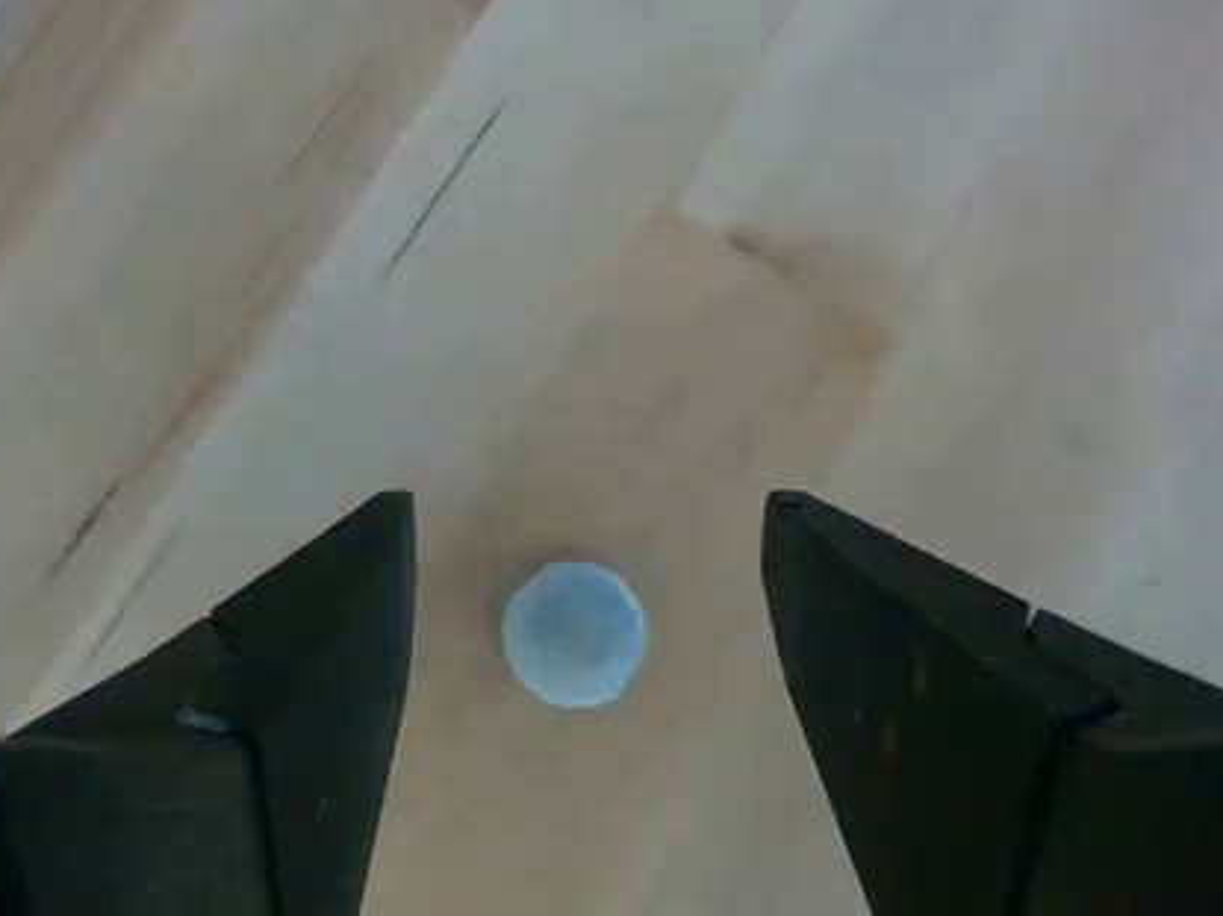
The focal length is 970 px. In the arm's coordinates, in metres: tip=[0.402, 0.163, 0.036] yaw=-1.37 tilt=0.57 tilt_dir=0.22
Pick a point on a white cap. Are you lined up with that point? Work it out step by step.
White cap: at (573, 631)
Where the gripper would land: (595, 558)
Error right in the picture ≈ -0.003 m
Error up in the picture ≈ -0.011 m
Picture right, in the arm's axes = (cos(yaw), sin(yaw)) = (cos(-1.37), sin(-1.37)) = (0.199, -0.980)
Picture up, in the arm's axes = (-sin(yaw), cos(yaw)) = (0.980, 0.199)
Move = error right * picture right + error up * picture up = -0.003 * (0.199, -0.980) + (-0.011) * (0.980, 0.199) = (-0.011, 0.001) m
Goal = tip + move = (0.402, 0.163) + (-0.011, 0.001) = (0.391, 0.164) m
Distance to move = sqrt((-0.011)^2 + 0.001^2) = 0.011 m
Lined up (within 0.02 m)? 0.011 < 0.02, so yes
